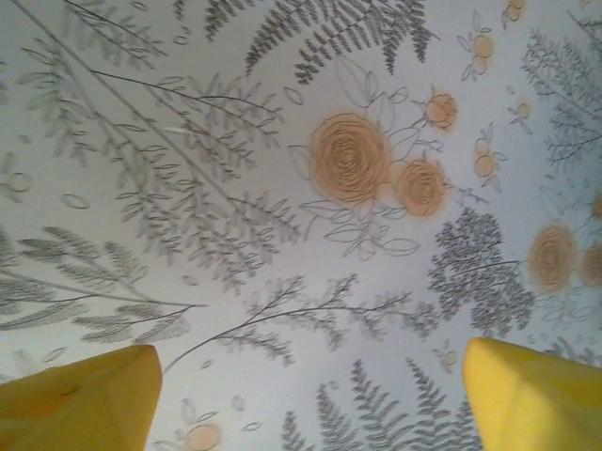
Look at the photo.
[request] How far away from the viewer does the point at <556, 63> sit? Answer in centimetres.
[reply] Roughly 21.0 centimetres.
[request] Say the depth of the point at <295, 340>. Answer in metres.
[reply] Roughly 0.156 metres.
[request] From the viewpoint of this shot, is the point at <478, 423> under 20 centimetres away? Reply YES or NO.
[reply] YES.
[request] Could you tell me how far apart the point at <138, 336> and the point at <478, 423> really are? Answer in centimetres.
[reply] Roughly 11.2 centimetres.
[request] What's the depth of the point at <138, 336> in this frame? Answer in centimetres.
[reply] Roughly 13.3 centimetres.
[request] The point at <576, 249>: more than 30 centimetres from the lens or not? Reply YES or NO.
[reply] NO.
